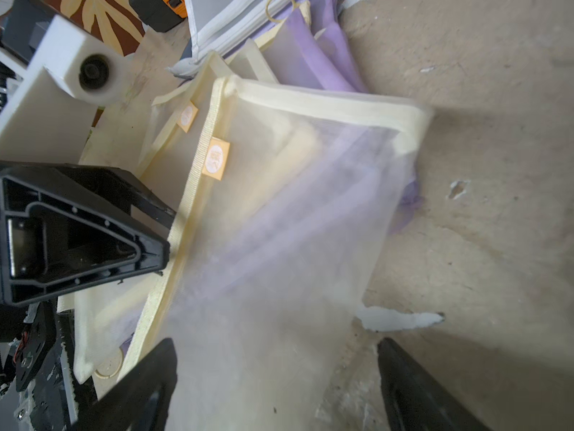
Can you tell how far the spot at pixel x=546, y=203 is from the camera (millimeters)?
The spot at pixel x=546, y=203 lies at roughly 96 mm from the camera.
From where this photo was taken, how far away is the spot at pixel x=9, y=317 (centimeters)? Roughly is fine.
Along the camera's viewing axis, the spot at pixel x=9, y=317 is 30 cm out.
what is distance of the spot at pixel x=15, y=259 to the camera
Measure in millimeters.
Measured from the camera, the spot at pixel x=15, y=259 is 111 mm away.
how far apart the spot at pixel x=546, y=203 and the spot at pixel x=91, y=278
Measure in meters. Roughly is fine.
The segment joining the spot at pixel x=546, y=203 and the spot at pixel x=91, y=278 has a length of 0.21 m.
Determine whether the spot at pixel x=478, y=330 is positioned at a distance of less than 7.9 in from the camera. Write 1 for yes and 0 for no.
1
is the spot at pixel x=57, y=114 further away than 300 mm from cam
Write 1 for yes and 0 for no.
0
